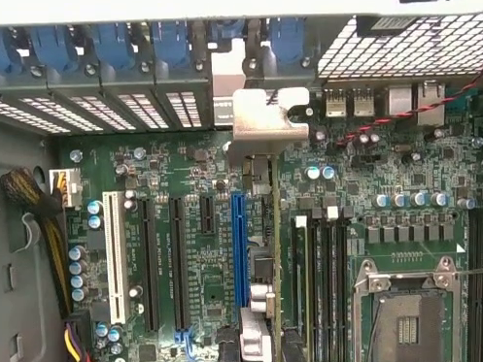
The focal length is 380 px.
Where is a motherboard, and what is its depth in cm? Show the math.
Location: (173, 234)
Edge pixels: (68, 242), (470, 249)
Size in pixels = √((470 - 68)² + (249 - 242)²) = 402 px
Real size ≈ 27.6 cm
Depth = focal length × real size / size in pixels = 380 × 27.6 / 402 = 26.1 cm
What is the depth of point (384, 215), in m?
0.261
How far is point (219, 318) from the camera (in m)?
0.263
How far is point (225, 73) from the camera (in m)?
0.148
